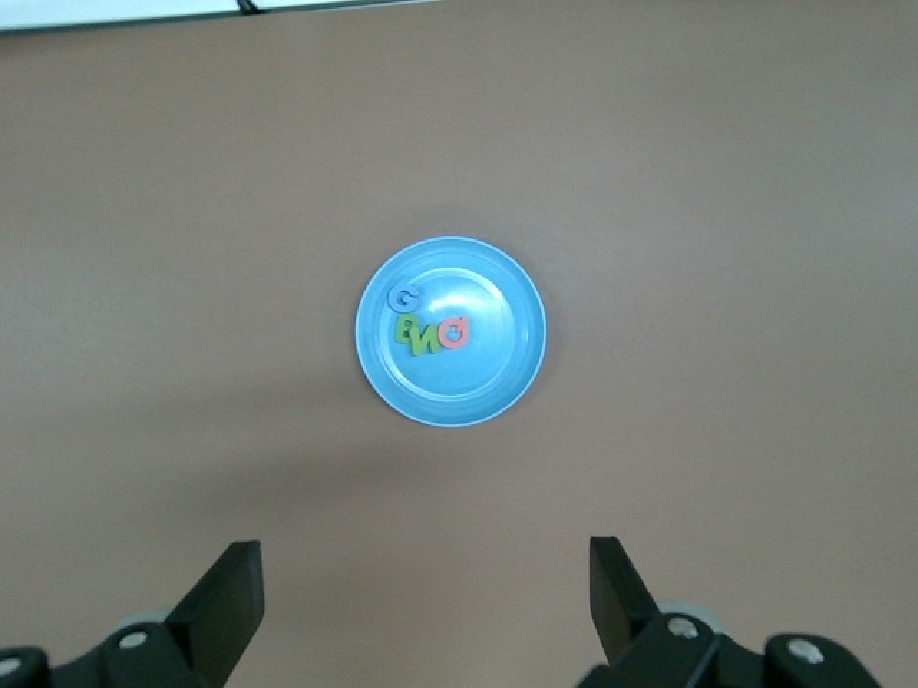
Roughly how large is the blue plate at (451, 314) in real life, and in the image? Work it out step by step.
Real size: about 19.8 cm
Opposite edges: (451, 237), (451, 426)
Size in pixels = 426 - 237 = 189 px
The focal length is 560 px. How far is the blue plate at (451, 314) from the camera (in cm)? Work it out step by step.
Distance from the camera = focal length * real size / size in pixels = 560 * 19.8 / 189 = 58.7 cm
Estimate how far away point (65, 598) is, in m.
0.61
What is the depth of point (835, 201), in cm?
60.1
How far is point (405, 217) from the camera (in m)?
0.59
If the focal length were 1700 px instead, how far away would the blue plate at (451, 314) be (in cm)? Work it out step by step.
Distance from the camera = focal length * real size / size in pixels = 1700 * 19.8 / 189 = 178.1 cm
